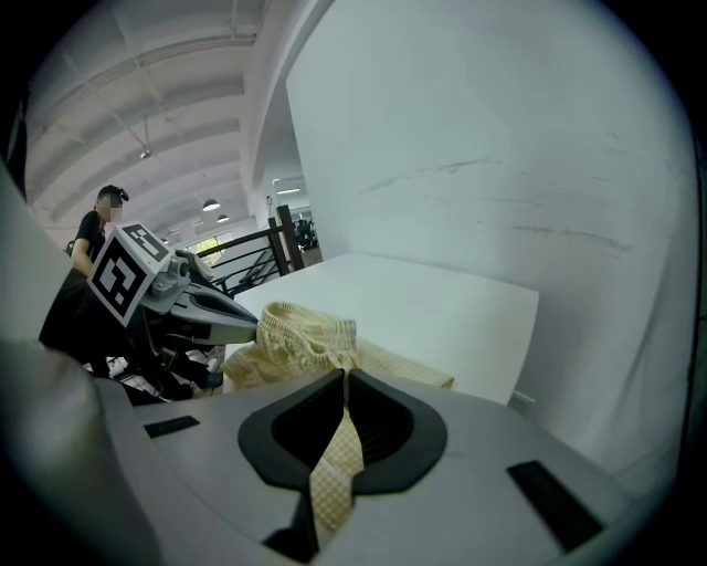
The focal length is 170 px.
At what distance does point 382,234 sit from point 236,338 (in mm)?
628

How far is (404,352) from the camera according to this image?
254mm

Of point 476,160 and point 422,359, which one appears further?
point 476,160

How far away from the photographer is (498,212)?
11.61 inches

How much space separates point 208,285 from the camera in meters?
1.237

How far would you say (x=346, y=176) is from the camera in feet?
2.245

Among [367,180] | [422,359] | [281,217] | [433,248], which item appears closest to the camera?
[422,359]

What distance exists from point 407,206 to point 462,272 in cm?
27.8

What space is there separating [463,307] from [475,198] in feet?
0.919

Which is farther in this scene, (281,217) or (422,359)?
(281,217)

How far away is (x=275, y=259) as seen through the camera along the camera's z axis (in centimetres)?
233.8

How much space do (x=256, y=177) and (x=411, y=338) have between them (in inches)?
162.23

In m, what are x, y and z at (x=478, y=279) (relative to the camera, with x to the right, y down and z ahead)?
(0.328, -0.029, 0.364)

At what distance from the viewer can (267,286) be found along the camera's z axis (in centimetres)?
65.6

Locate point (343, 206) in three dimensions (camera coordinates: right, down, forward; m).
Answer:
(-0.043, -0.436, 0.803)

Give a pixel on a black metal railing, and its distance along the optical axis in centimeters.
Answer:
(285, 238), 225.3 centimeters

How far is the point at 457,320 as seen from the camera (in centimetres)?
27.9

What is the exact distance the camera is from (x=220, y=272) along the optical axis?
6.319 ft
